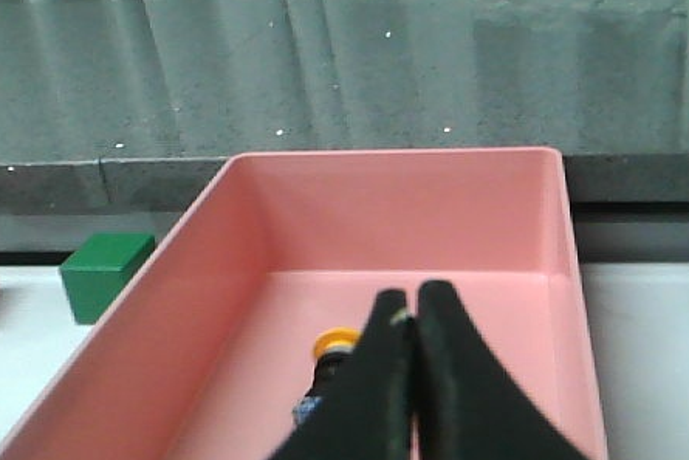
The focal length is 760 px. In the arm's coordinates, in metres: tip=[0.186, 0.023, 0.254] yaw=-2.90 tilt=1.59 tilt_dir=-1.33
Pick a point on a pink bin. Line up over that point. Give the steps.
Pink bin: at (172, 403)
Where the gripper would land: below the image
Error right in the image: about -0.169 m
Error up in the image: about 0.260 m
Image right, in the arm's axes = (cos(yaw), sin(yaw)) = (cos(-2.90), sin(-2.90)) = (-0.971, -0.239)
Image up, in the arm's axes = (-sin(yaw), cos(yaw)) = (0.239, -0.971)
Move = error right * image right + error up * image up = -0.169 * (-0.971, -0.239) + 0.260 * (0.239, -0.971) = (0.226, -0.212) m
Target = tip + move = (0.186, 0.023) + (0.226, -0.212) = (0.412, -0.189) m
Length of the move = sqrt(0.226^2 + (-0.212)^2) = 0.310 m
Already lined up (within 0.02 m)? 0.310 >= 0.02, so no
